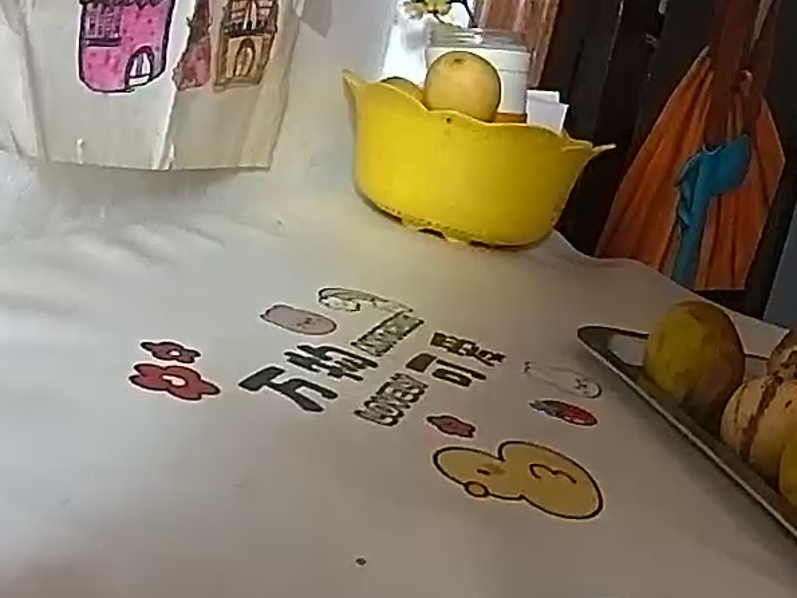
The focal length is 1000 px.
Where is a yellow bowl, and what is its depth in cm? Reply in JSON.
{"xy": [448, 173], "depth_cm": 70.4}
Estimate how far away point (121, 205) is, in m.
0.551
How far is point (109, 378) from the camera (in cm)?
33.0
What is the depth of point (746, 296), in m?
1.604
